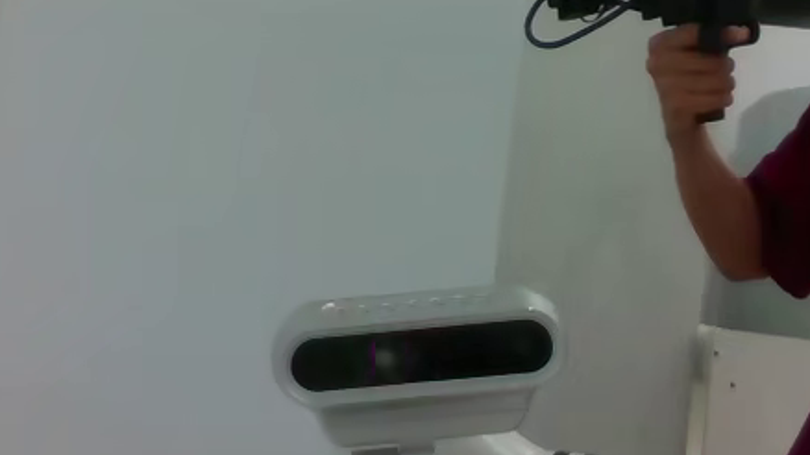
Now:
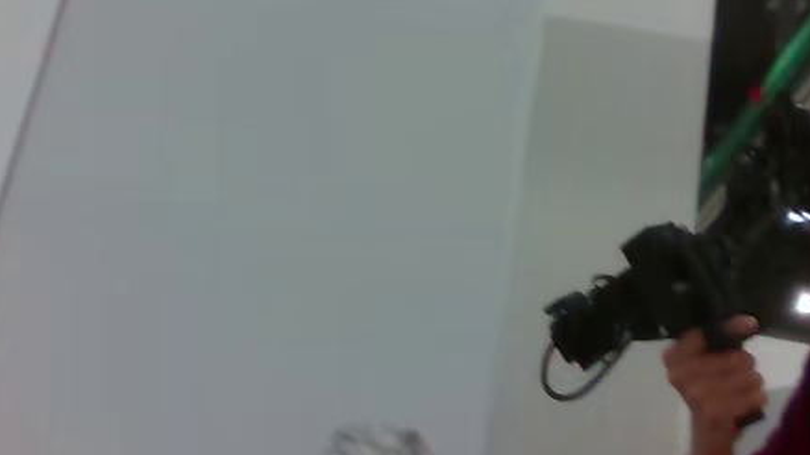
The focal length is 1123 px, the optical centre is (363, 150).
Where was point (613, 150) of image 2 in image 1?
out of view
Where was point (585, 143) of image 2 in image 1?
out of view
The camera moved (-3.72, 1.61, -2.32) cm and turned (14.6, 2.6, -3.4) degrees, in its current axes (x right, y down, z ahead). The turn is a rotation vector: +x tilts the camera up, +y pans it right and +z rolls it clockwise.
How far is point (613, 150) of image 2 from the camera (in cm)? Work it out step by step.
Same point in image 1: out of view, so can't triangulate
Depth ≈ 219.0 cm
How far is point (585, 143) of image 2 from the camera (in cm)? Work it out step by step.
Same point in image 1: out of view, so can't triangulate
Depth ≈ 219.1 cm
